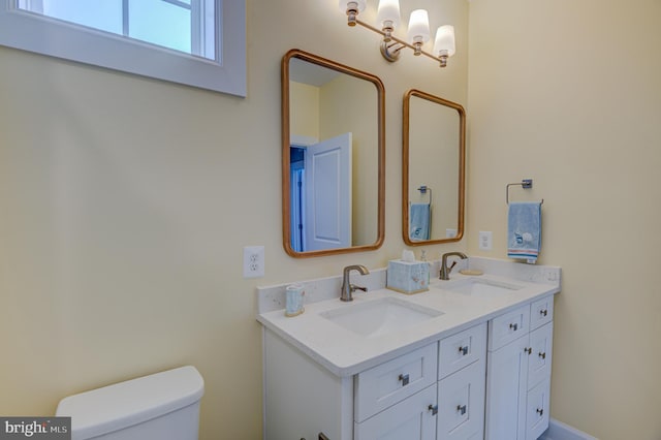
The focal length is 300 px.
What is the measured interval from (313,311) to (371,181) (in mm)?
714

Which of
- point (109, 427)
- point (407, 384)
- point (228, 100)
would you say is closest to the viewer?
point (109, 427)

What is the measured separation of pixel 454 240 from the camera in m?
1.95

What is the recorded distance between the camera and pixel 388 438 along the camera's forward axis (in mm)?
888

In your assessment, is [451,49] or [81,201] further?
[451,49]

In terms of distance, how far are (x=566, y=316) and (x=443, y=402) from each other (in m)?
1.04

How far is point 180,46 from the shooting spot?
1.07 m

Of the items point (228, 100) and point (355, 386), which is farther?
point (228, 100)

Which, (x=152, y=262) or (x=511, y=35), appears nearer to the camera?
(x=152, y=262)

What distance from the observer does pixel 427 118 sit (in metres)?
1.79

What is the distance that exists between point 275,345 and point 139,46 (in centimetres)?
110

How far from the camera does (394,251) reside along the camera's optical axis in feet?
5.39

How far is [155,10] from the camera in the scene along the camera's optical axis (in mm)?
1045

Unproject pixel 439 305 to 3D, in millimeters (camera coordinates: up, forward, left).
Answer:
(-362, 1280, -463)

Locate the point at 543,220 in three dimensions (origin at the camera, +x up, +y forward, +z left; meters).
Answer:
(0.00, 1.66, -1.18)

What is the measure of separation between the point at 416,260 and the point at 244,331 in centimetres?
97

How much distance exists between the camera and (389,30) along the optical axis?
1.39 meters

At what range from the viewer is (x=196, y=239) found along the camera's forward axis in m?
1.07

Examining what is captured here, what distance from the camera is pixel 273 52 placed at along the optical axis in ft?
3.99

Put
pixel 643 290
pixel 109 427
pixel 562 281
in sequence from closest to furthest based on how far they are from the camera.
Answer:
pixel 109 427, pixel 643 290, pixel 562 281

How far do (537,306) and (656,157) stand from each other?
825 millimetres

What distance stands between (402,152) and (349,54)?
22.3 inches

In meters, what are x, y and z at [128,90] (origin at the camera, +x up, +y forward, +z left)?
(0.41, 0.95, 0.63)
